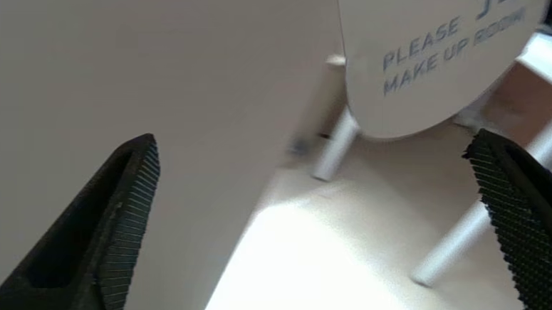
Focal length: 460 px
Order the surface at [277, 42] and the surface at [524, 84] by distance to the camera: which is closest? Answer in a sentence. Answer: Between the surface at [277, 42] and the surface at [524, 84], the one more in the foreground is the surface at [277, 42].
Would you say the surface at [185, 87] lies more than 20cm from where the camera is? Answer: yes
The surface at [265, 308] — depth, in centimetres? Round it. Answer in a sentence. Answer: Along the camera's viewing axis, the surface at [265, 308] is 113cm out.
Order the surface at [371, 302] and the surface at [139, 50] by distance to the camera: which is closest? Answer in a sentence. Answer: The nearer to the camera, of the surface at [371, 302] and the surface at [139, 50], is the surface at [139, 50].
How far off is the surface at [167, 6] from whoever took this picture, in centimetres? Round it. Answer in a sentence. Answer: The camera is separated from the surface at [167, 6] by 38cm.
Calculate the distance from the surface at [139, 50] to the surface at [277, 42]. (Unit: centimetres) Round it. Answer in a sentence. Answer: The segment joining the surface at [139, 50] and the surface at [277, 42] has a length of 13cm.
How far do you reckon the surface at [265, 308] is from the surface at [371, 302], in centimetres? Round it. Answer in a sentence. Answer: The actual distance between the surface at [265, 308] and the surface at [371, 302] is close to 31cm.
